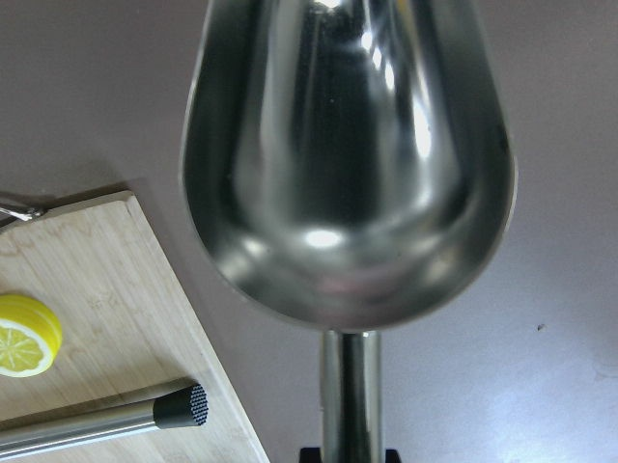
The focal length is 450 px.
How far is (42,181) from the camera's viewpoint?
0.966ft

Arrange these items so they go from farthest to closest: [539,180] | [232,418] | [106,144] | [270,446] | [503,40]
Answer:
[270,446] > [232,418] > [539,180] > [106,144] > [503,40]

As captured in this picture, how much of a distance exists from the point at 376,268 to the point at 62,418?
1.196 feet

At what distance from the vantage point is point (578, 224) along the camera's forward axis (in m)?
0.328

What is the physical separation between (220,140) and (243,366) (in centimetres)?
29.0

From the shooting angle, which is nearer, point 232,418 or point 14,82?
point 14,82

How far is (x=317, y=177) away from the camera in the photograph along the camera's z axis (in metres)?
0.138

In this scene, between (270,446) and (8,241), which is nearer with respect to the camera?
(8,241)

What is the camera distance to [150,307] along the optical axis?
33.0cm

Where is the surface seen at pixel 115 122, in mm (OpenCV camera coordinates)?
(-121, -67, 277)

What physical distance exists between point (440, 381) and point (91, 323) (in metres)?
0.300

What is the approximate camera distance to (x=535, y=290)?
35.8 centimetres

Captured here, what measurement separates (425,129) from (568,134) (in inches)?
7.93

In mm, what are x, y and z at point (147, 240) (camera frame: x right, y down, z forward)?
(-111, 7, 303)

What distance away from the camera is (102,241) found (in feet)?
0.983

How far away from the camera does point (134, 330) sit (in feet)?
1.115

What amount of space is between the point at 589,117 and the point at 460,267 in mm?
225

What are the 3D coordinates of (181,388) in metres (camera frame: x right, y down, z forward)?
(-0.108, 0.132, 0.373)

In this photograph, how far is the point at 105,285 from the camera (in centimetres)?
31.8

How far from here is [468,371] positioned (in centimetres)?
40.2

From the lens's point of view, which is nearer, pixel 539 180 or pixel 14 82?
pixel 14 82

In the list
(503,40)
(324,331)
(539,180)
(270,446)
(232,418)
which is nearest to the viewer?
(324,331)

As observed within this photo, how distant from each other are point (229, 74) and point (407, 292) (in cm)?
8.7
